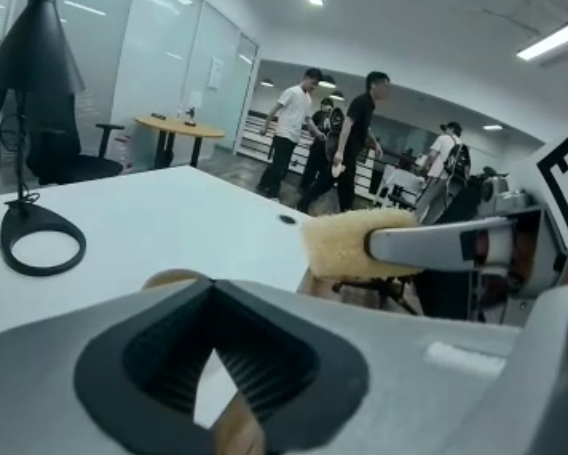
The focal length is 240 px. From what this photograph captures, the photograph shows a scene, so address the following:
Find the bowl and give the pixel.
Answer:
[173, 278]

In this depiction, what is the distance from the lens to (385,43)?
3201 millimetres

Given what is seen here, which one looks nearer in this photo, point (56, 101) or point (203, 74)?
point (56, 101)

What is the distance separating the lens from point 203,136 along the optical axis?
1.92 metres

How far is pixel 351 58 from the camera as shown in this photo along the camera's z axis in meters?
3.49

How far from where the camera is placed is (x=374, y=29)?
10.223 feet

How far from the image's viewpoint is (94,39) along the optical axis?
3.748 feet

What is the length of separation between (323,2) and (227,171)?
9.432 ft

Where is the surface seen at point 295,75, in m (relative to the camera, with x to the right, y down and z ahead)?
(0.391, -2.946, 4.266)

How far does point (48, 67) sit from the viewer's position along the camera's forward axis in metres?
0.13

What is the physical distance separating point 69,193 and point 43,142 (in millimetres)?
919

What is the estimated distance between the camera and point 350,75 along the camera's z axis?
367.0 centimetres

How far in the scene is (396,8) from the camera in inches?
110.26

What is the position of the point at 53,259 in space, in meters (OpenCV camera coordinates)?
(-0.341, 0.075, 0.271)

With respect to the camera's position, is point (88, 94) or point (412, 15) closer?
point (88, 94)

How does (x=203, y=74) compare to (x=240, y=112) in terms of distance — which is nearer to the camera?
(x=203, y=74)

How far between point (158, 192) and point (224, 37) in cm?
340.6

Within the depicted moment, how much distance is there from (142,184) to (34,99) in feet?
4.27
